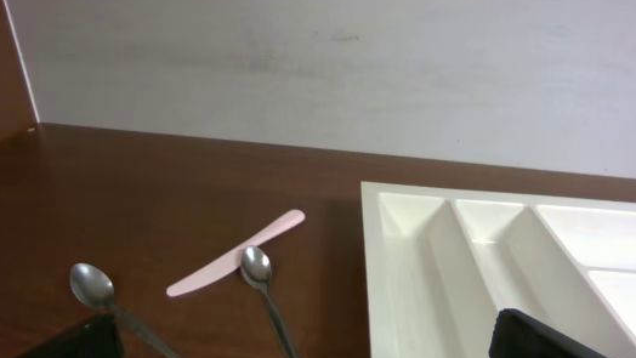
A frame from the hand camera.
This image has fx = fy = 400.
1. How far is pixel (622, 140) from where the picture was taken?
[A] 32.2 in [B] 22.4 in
B
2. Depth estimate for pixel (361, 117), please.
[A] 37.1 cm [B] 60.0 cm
B
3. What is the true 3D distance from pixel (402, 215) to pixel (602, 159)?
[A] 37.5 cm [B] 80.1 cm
A
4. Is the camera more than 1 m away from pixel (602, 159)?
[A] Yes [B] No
B
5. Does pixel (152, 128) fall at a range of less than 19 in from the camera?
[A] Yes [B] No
B
